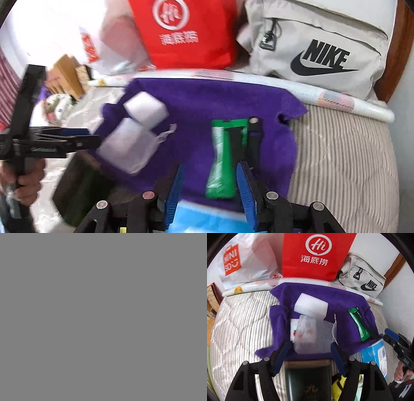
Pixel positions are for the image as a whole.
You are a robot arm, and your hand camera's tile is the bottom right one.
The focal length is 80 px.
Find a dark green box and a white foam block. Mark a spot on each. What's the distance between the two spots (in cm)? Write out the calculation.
Dark green box: pixel (308, 379), depth ~ 10.0 cm
White foam block: pixel (311, 307), depth ~ 19.2 cm
Offset in the image plane ~ 12.4 cm
Depth offset = 19.2 - 10.0 = 9.2 cm
Distance = sqrt(offset in the image plane**2 + depth offset**2) = sqrt(12.4**2 + 9.2**2) = 15.4 cm
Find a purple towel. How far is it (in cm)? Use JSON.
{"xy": [337, 305], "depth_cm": 26.0}
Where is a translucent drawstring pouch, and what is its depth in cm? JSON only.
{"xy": [306, 334], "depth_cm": 18.3}
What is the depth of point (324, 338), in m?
0.192
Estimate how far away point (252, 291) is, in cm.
21.5
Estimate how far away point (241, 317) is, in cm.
17.2
